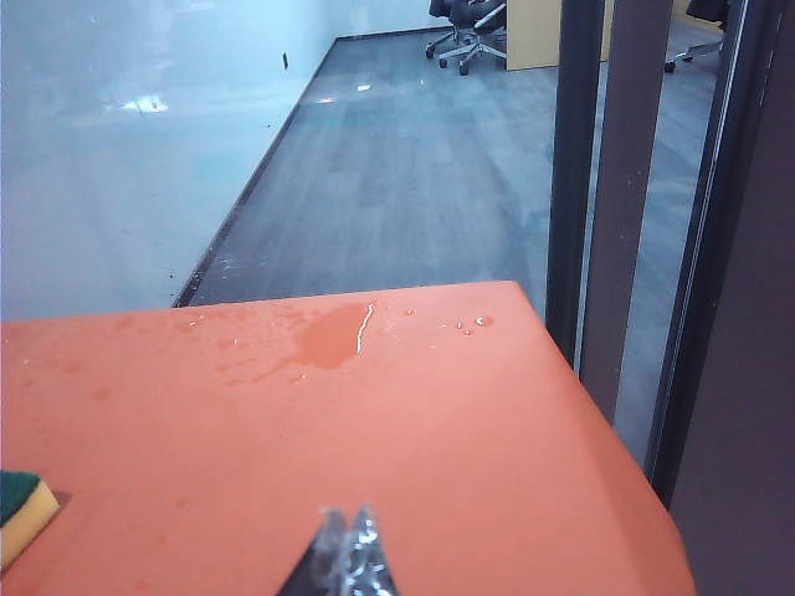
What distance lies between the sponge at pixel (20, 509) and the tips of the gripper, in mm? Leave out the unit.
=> 294
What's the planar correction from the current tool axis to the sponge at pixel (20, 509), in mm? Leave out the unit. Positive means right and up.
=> [-198, -172]
